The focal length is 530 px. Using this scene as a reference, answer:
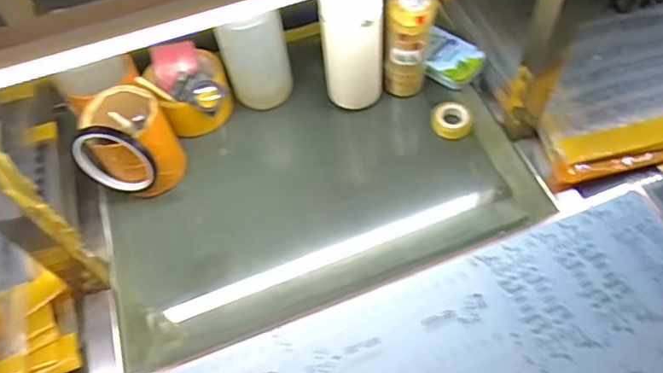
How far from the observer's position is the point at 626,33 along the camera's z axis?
2.076ft

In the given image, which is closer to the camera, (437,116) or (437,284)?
(437,284)

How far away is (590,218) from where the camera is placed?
1.780ft

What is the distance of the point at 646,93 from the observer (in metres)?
0.62

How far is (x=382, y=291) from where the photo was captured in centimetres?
52.6

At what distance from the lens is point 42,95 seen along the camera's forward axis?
2.182ft

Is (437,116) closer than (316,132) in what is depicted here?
Yes

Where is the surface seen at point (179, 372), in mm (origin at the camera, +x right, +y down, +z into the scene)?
(-136, 167, 482)

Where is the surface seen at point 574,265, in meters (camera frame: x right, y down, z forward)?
(0.239, 0.077, 0.525)

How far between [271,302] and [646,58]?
52.6 centimetres

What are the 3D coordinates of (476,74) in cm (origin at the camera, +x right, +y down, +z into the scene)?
(18.2, -14.0, 66.2)

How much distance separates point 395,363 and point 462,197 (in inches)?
7.63

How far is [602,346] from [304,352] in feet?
0.89

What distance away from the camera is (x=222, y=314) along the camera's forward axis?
543 millimetres

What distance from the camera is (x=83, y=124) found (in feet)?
1.82

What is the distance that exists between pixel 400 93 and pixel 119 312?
0.40 m

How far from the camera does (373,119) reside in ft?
2.28

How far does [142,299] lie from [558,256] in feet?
1.39

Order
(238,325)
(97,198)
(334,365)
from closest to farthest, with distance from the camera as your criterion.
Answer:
(334,365)
(238,325)
(97,198)

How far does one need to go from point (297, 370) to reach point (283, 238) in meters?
0.15

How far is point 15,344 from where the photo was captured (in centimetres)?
51.1

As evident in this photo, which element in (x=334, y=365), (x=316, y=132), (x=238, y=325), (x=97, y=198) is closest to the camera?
(x=334, y=365)
